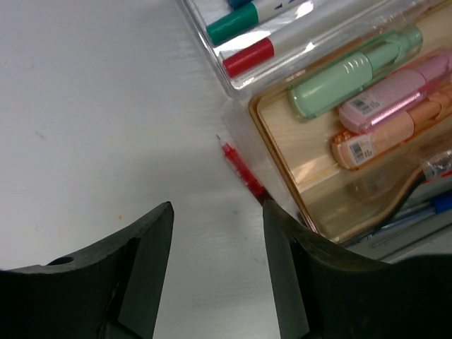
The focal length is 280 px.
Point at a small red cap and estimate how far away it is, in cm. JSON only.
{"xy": [259, 52], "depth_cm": 16.7}
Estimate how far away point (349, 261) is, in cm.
7.1
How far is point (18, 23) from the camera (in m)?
0.169
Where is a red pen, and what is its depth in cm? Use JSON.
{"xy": [256, 188], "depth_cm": 19.7}
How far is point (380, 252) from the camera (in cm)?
21.2
